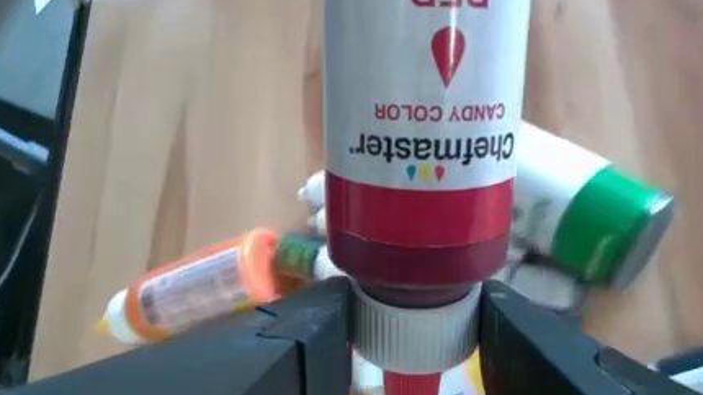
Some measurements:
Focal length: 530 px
> What depth does the camera see pixel (625,44) at? Measure in millimeters.
196
> Find the depth of pixel (553,317). Measure in millimeters.
84
> camera to pixel (221,74) distance pls
Measure in millimeters.
320
> So how far is pixel (260,126) from pixel (625,44)? Measure in millimeters.
179
> Of pixel (260,126) and pixel (633,278), which one is farther from the camera?
pixel (260,126)
> Can you tell how far pixel (197,48) is from the camera? Measure in millimeters.
341
